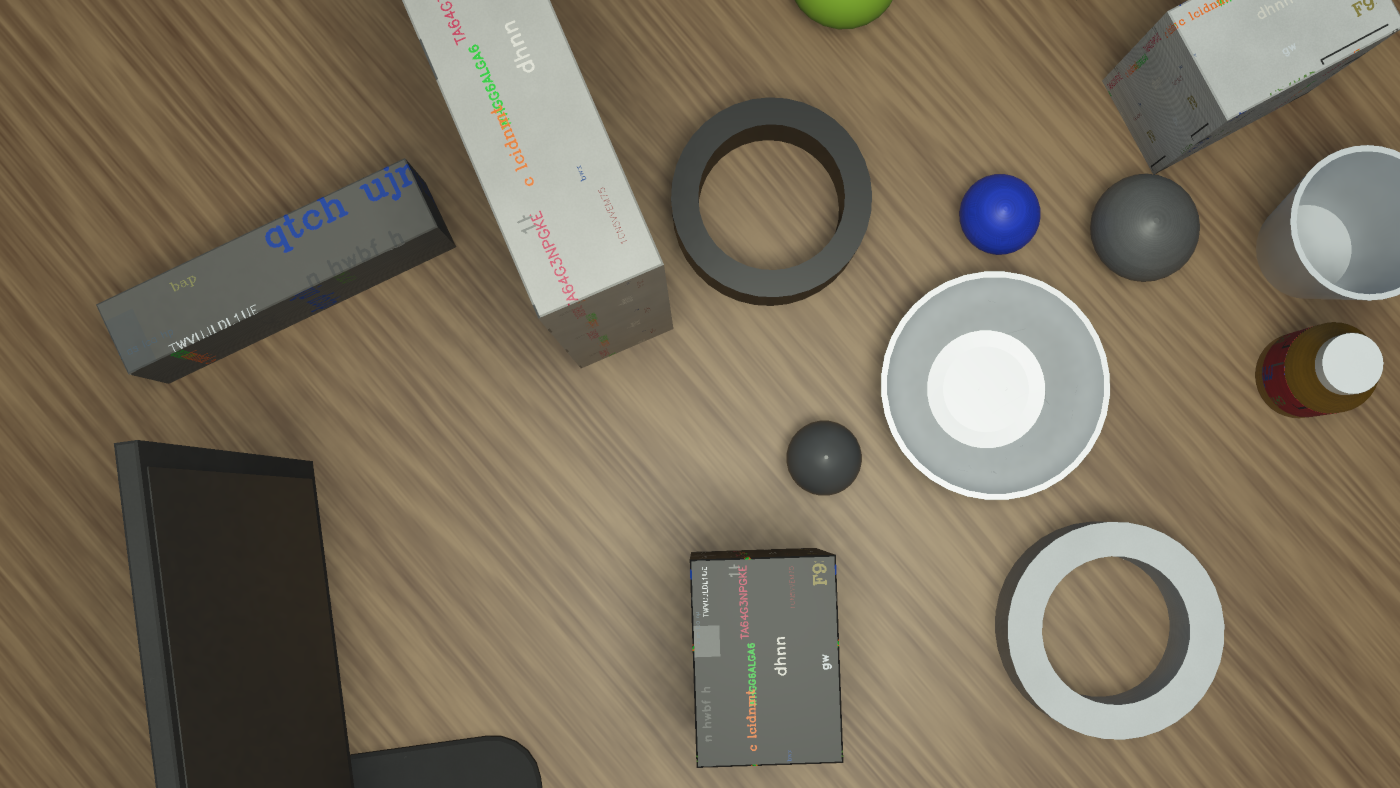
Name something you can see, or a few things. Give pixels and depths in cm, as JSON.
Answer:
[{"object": "bottle", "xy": [1318, 370], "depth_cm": 105.5}]

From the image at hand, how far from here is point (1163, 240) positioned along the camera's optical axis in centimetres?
109.3

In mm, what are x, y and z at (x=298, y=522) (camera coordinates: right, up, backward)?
(-184, -59, -976)

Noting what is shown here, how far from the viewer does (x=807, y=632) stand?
3.167ft

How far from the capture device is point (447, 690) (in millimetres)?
1135

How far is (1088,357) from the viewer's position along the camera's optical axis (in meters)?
1.11

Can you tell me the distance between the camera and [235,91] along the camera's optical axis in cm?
115.2

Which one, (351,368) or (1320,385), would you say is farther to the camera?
(351,368)

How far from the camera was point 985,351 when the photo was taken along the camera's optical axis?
114.0cm

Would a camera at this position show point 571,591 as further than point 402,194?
Yes

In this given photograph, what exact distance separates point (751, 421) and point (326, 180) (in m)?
0.26

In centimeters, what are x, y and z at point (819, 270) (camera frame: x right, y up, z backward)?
(6.2, 6.4, -109.9)

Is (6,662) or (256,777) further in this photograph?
(6,662)

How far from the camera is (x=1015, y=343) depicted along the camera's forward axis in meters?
1.14

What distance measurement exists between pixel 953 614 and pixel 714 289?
0.22 m

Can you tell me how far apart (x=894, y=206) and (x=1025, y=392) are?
0.402ft

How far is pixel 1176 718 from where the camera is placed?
108.6 cm

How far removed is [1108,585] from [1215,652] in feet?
0.24
